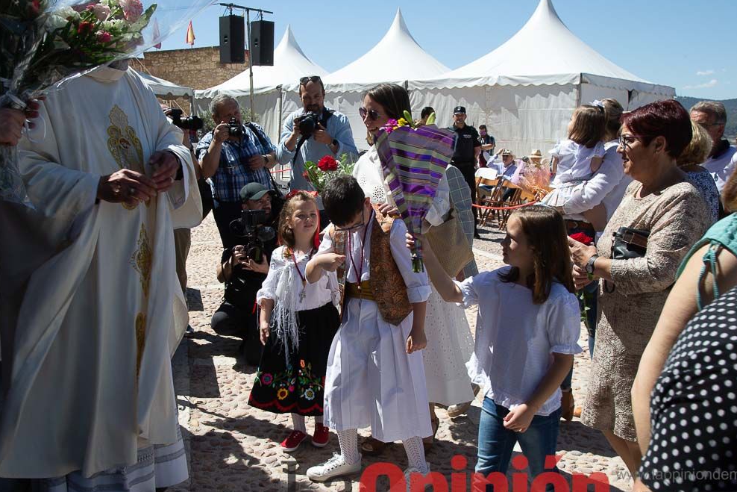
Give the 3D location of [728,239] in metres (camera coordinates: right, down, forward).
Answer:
(0.94, -0.02, 1.66)

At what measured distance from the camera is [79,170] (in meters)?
2.62

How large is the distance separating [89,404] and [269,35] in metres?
13.2

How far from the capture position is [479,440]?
8.66ft

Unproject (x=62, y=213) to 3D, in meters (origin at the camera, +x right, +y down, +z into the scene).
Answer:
(-1.23, -0.13, 2.52)

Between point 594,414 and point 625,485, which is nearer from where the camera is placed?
point 594,414

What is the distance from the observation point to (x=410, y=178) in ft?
9.96

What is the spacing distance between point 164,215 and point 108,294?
17.8 inches

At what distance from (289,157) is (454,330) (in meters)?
2.77

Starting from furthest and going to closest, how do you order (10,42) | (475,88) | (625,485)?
(475,88), (625,485), (10,42)

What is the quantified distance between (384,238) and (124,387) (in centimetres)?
137

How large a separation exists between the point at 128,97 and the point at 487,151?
49.0ft

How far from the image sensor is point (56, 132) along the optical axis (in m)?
2.62

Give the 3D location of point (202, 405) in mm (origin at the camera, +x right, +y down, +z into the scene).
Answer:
(-1131, 1086, 4318)

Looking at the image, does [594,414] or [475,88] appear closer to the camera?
[594,414]

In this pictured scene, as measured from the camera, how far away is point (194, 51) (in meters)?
32.7

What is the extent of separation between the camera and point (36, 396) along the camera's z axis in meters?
2.52

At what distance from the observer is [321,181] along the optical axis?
11.7ft

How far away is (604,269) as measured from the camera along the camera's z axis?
8.64ft

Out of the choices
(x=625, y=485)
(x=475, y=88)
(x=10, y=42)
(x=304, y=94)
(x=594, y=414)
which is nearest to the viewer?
(x=10, y=42)

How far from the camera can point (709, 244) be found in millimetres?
1698

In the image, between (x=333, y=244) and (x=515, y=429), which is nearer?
(x=515, y=429)

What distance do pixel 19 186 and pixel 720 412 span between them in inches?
92.3
